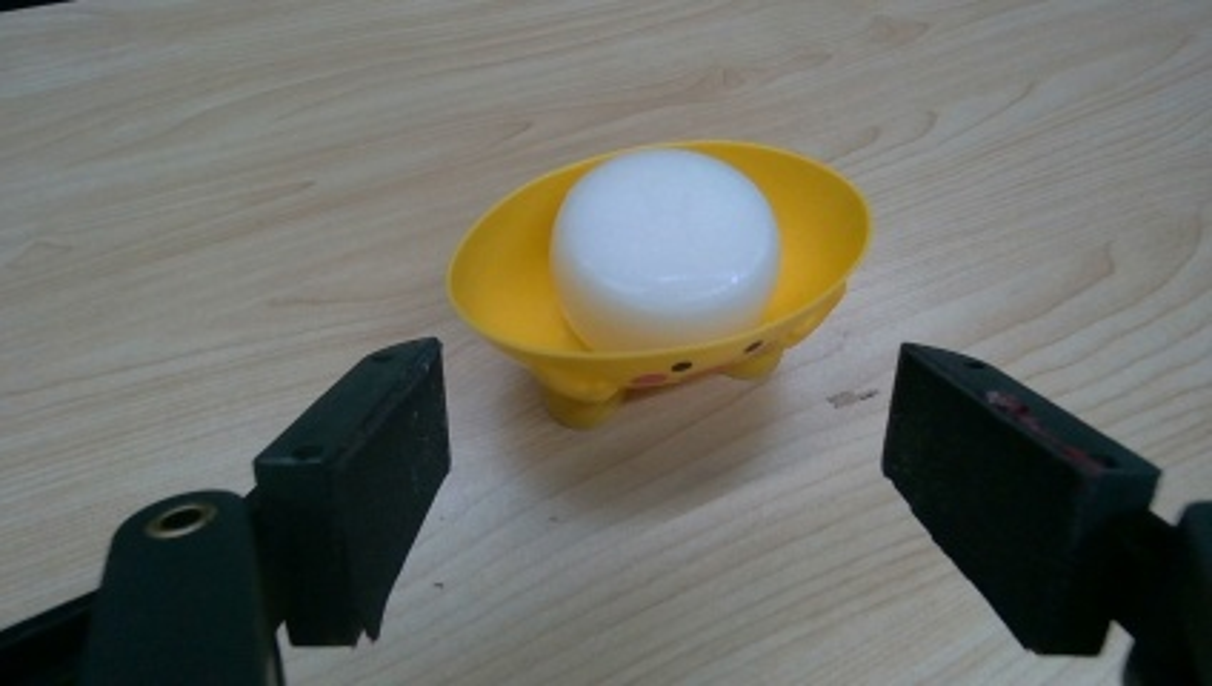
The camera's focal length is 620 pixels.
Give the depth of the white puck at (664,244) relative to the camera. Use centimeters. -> 16.8 cm
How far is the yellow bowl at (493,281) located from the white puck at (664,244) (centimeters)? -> 5.4 cm
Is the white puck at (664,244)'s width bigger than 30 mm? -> yes
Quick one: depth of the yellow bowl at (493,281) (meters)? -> 0.188 m
